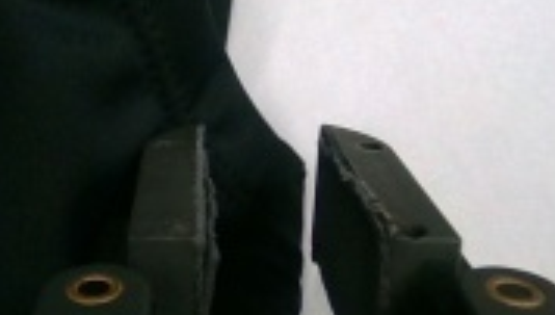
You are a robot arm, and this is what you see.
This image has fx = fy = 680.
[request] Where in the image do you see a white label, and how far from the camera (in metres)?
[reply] I'd need a view that shows the white label, and this one doesn't.
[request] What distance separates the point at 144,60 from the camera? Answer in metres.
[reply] 0.11 m
